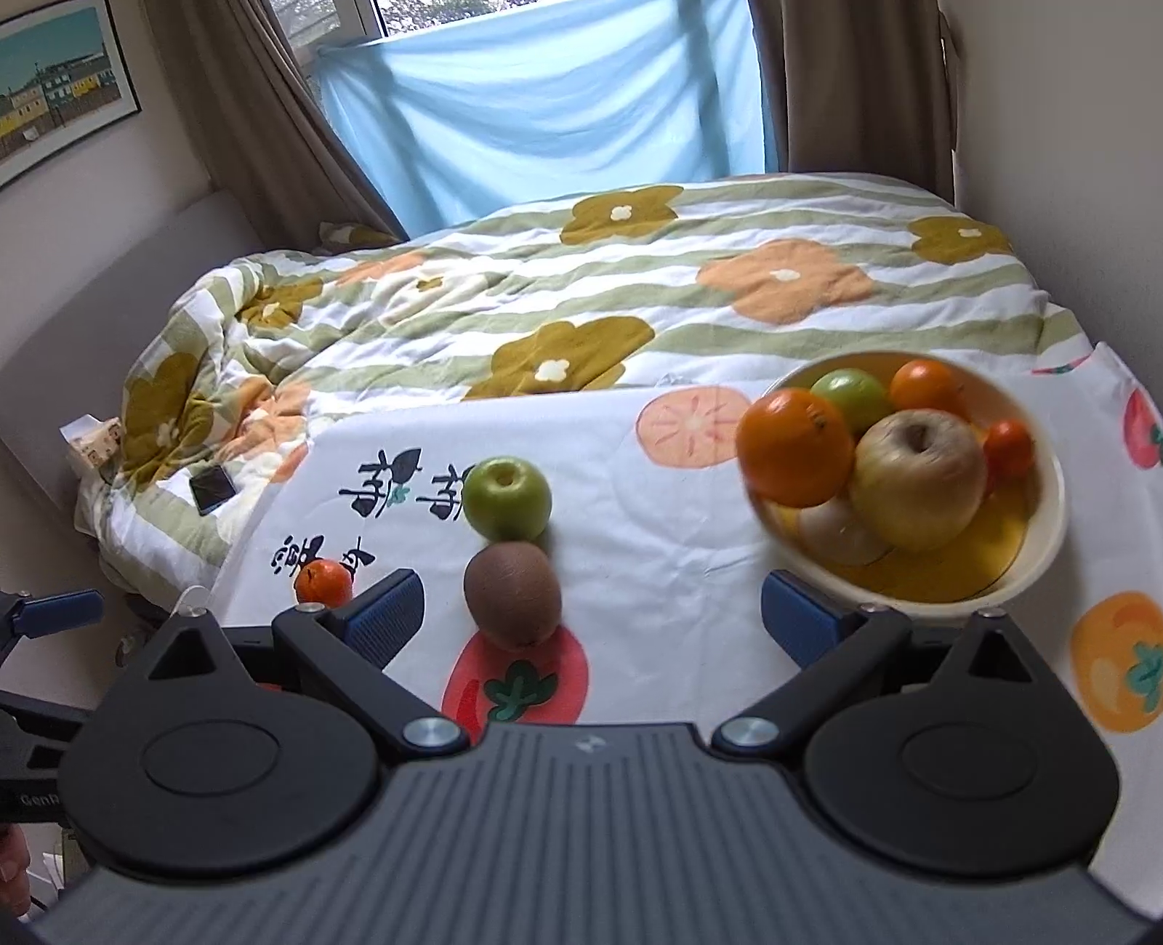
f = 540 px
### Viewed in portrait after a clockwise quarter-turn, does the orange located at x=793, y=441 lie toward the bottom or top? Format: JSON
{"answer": "bottom"}

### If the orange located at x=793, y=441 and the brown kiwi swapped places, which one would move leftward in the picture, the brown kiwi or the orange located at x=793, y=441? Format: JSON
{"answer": "the orange"}

